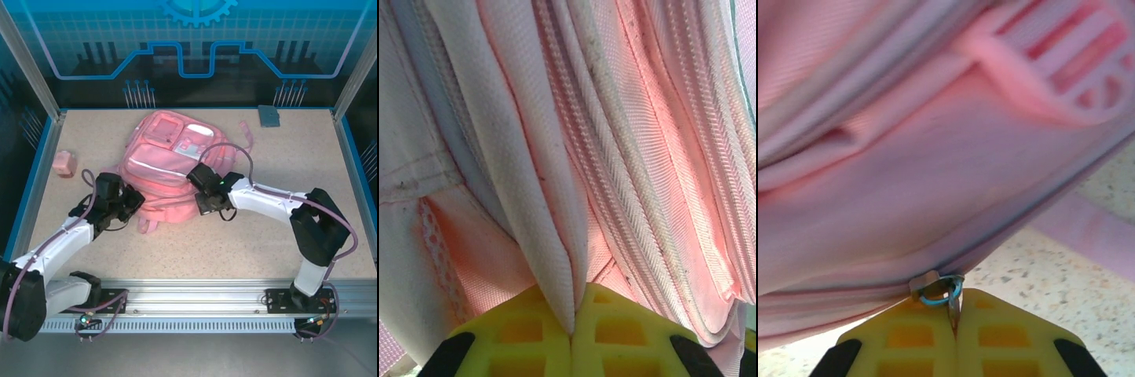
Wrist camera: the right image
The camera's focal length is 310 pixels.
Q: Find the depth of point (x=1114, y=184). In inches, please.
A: 5.9
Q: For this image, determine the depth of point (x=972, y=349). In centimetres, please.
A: 6.0
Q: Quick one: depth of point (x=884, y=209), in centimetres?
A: 7.3
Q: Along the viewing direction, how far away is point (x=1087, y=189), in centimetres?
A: 14.9
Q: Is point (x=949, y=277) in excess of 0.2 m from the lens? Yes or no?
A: no
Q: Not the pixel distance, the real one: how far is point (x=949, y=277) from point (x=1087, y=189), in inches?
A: 3.8
